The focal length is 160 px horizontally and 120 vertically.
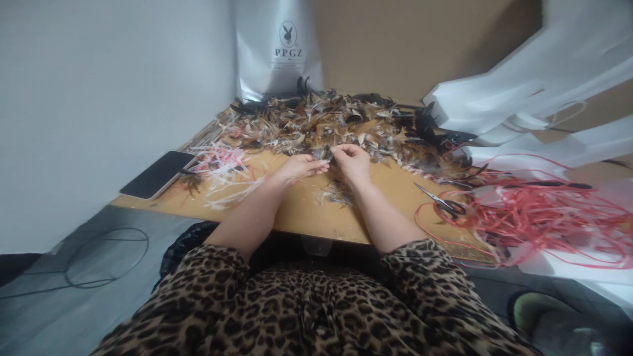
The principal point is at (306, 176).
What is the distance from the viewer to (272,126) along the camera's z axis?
0.449m

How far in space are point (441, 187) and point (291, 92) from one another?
24.25 inches

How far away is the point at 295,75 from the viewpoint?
49.2cm

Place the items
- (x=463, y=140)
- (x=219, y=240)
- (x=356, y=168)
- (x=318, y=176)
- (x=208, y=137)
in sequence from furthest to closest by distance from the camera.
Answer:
(x=463, y=140), (x=208, y=137), (x=318, y=176), (x=356, y=168), (x=219, y=240)

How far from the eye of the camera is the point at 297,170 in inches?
12.42

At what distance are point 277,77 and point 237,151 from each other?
33.4 cm

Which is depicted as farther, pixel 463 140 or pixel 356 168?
pixel 463 140

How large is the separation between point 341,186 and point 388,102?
0.569 metres

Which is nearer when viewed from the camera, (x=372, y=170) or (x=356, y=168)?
(x=356, y=168)

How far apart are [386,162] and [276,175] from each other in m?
0.334

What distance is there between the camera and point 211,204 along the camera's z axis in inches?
13.26

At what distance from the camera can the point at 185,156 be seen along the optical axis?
15.28 inches

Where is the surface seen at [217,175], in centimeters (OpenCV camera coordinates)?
(-21.4, -0.2, 37.4)

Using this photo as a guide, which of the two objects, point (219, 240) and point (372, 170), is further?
point (372, 170)

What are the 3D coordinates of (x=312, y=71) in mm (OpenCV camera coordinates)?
(20, -464, 518)

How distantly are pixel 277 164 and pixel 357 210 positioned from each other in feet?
0.823

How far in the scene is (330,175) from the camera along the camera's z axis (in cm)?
42.2

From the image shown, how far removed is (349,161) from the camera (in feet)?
0.998

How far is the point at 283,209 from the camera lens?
0.351 m

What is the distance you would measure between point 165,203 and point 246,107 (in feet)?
1.384

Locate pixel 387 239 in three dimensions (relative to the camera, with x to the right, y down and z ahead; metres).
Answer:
(0.142, 0.148, 0.275)

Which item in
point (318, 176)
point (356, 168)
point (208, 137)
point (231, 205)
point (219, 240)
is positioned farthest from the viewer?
point (208, 137)

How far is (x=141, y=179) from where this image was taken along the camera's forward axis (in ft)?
1.106
